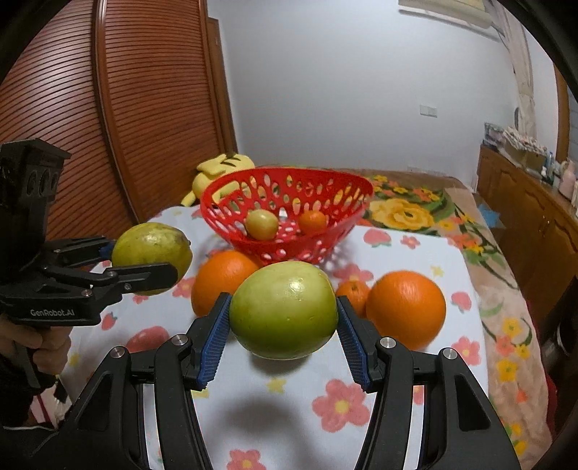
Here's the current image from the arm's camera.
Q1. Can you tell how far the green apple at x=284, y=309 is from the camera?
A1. 9.0 cm

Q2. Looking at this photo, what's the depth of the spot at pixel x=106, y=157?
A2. 63.9 cm

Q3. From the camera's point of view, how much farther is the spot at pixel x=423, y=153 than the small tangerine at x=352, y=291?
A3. 143.8 cm

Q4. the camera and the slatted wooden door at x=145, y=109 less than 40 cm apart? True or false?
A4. false

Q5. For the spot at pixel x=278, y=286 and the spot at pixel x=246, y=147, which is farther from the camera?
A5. the spot at pixel x=246, y=147

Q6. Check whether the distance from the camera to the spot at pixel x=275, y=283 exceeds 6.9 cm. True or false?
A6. true

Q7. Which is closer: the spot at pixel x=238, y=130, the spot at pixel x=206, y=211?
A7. the spot at pixel x=206, y=211

